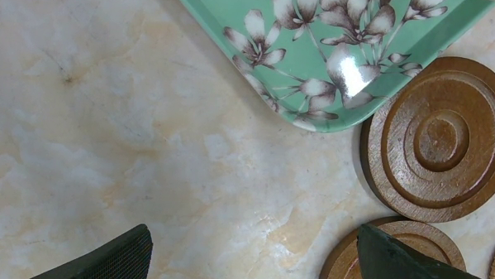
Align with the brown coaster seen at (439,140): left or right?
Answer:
My answer: right.
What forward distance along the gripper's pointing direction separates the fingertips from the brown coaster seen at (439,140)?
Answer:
That'd be 9.7 cm.
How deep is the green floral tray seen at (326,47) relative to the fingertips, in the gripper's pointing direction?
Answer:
That'd be 12.6 cm.
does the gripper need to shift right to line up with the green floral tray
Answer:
yes
